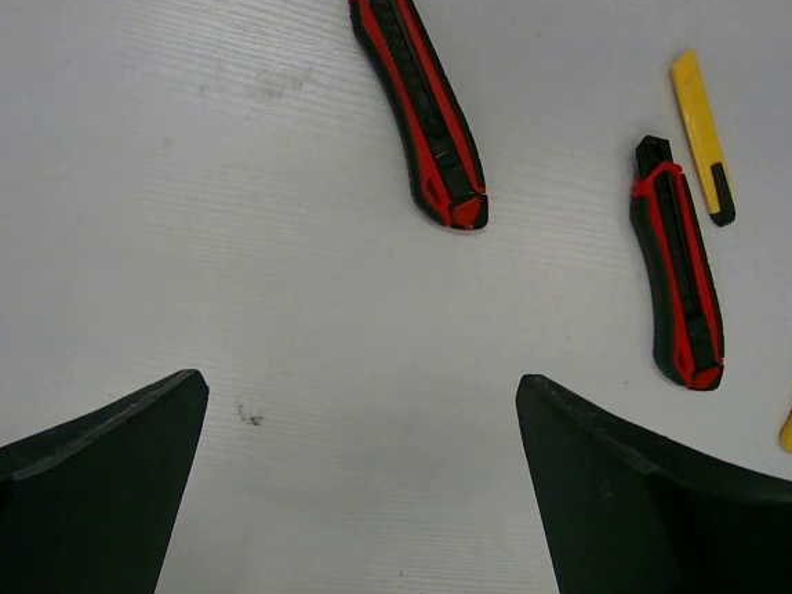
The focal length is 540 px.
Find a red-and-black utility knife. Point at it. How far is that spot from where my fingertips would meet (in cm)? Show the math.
Where the fingertips would meet: pixel (360, 383), depth ≈ 14.9 cm
Red-and-black utility knife: pixel (449, 192), depth ≈ 28.7 cm
Forward = object depth − fingertip depth = 28.7 − 14.9 = 13.8 cm
Right of the fingertips ≈ 4.2 cm
Down from the fingertips ≈ -8.6 cm
Distance = √(forward² + right² + down²) = √(13.8² + 4.2² + (-8.6)²) = 16.8 cm
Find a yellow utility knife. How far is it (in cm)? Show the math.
Location: (685, 72)
Edges: (681, 57), (726, 224)
Size in the image = √((726 − 681)² + (224 − 57)²) = 173 px
Actual size ≈ 9.9 cm
Depth = focal length × actual size / size in the image = 540 × 9.9 / 173 = 30.9 cm
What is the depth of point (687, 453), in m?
0.088
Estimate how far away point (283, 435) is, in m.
0.326
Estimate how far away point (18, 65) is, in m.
0.270
